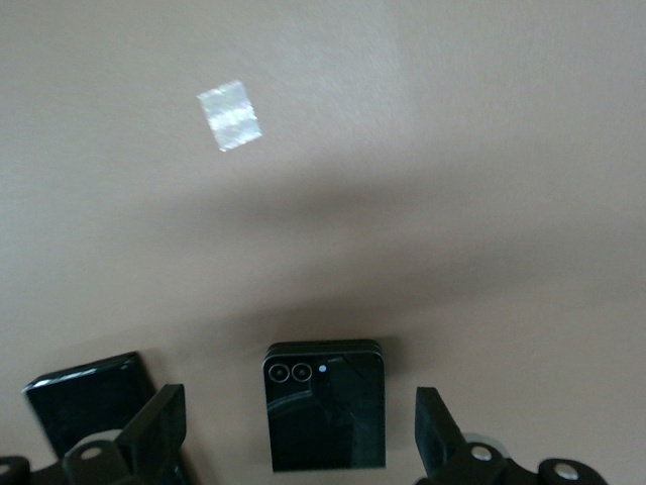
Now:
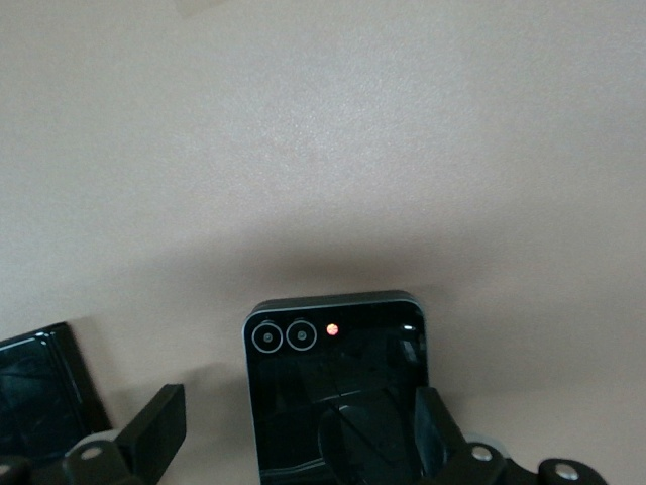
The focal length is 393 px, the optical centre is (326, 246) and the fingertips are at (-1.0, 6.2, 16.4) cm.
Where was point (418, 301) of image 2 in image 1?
[382, 351]
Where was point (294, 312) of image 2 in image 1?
[296, 357]
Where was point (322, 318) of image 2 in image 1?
[315, 361]
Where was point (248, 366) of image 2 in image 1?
[266, 391]
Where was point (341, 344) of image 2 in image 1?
[329, 378]
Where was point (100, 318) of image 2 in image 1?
[160, 350]
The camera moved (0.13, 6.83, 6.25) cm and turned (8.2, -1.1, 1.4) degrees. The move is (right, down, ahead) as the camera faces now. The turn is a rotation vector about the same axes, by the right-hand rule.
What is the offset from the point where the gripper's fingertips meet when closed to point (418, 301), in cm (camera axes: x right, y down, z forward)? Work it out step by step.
In image 1: (382, 351)
Lens distortion: small
With the camera's turn undone = (382, 351) rotated by (-8.2, 1.1, -1.4) degrees = (396, 413)
Parallax in y = 413 − 301 = 112 px
Pixels from centre = 413 − 246 = 167 px
Depth = (focal length × move down − pixels from centre × move ahead) ÷ parallax = (393 × 6.83 − 167 × 6.25) ÷ 112 = (2684.19 − 1043.75) ÷ 112 = 1640.44 ÷ 112 = 14.6 cm
Right of the camera = (x − centre x) × depth ÷ focal length = (418 − 326) × 14.6 ÷ 393 = 3.4 cm
Down from the camera = (y − centre y) × depth ÷ focal length = (301 − 246) × 14.6 ÷ 393 = 2.0 cm
Offset = (right, down, depth) − fingertips = (3.4, 2.0, 14.6) − (-1.0, 6.2, 16.4) = (4.4, -4.2, -1.8) cm
Would the fingertips close on that exact spot? no
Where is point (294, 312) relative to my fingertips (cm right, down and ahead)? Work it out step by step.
In image 1: (296, 357)
Lens distortion: small
With the camera's turn undone = (296, 357) rotated by (-8.2, 1.1, -1.4) degrees = (306, 421)
Parallax in y = 421 − 312 = 109 px
Pixels from centre = 421 − 246 = 175 px
Depth = (focal length × move down − pixels from centre × move ahead) ÷ parallax = (393 × 6.83 − 175 × 6.25) ÷ 109 = (2684.19 − 1093.75) ÷ 109 = 1590.44 ÷ 109 = 14.6 cm
Right of the camera = (x − centre x) × depth ÷ focal length = (294 − 326) × 14.6 ÷ 393 = -1.2 cm
Down from the camera = (y − centre y) × depth ÷ focal length = (312 − 246) × 14.6 ÷ 393 = 2.5 cm
Offset = (right, down, depth) − fingertips = (-1.2, 2.5, 14.6) − (-1.0, 6.2, 16.4) = (-0.2, -3.7, -1.8) cm
Would the fingertips close on that exact spot? no
